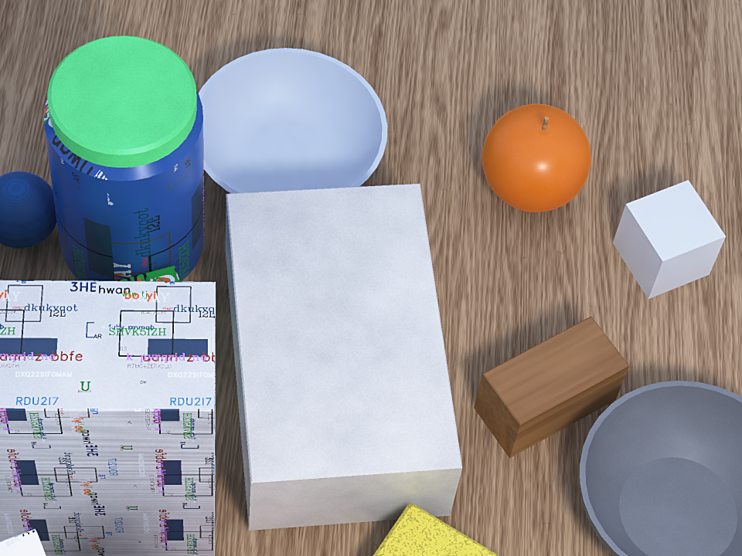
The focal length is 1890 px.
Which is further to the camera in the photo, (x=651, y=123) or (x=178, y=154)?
(x=651, y=123)

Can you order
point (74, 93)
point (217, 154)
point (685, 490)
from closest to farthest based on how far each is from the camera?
point (74, 93), point (685, 490), point (217, 154)

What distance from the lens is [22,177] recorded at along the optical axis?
1.030m

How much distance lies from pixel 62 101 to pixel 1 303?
15.4 cm

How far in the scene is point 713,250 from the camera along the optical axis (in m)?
1.052

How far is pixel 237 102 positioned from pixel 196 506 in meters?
0.304

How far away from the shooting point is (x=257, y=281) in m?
0.985

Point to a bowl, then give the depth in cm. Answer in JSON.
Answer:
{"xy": [291, 123], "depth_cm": 110.7}

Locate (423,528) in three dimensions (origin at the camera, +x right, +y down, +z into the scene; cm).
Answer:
(2.6, 12.7, 95.6)

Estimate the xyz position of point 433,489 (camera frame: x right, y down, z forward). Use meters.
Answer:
(0.032, 0.108, 0.958)

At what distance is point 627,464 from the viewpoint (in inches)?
39.50

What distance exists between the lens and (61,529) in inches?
35.35

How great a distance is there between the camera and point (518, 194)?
3.468ft

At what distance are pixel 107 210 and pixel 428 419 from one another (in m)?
0.195

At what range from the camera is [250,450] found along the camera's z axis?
36.78 inches

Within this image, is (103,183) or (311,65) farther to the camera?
(311,65)

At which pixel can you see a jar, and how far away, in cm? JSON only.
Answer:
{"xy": [126, 159], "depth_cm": 92.7}

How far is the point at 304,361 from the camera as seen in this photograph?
0.962 metres

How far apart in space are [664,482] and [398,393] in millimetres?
158
